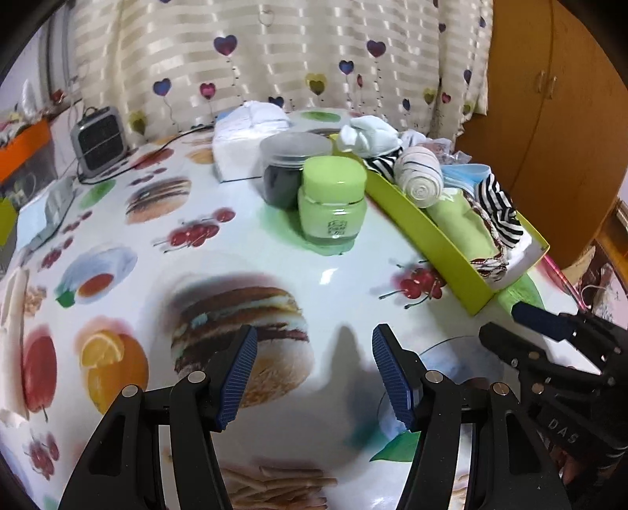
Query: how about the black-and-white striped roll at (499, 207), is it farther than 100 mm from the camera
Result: yes
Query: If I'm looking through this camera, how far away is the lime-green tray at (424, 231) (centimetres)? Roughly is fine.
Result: 19 cm
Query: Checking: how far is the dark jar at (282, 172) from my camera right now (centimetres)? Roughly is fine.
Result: 20 cm
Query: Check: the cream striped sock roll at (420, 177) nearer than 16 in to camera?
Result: yes
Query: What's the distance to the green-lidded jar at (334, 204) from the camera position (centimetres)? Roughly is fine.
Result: 17 cm
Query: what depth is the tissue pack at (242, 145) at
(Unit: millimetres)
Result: 233 mm
